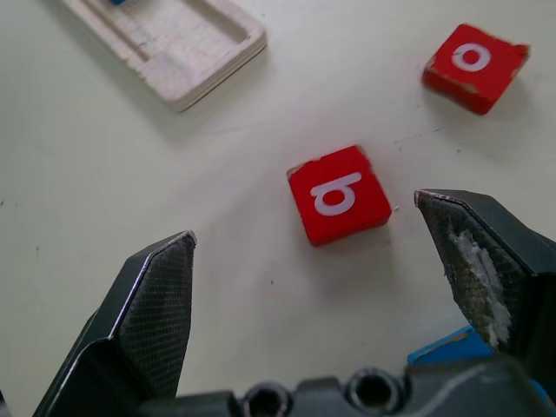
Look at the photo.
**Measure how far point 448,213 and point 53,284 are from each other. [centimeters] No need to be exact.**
approx. 14 centimeters

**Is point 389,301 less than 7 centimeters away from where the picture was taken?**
no

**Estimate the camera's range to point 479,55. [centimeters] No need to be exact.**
approx. 14 centimeters

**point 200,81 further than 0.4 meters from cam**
no

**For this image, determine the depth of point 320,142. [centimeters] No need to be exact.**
approx. 14 centimeters

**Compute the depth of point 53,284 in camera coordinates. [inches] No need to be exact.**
approx. 5 inches

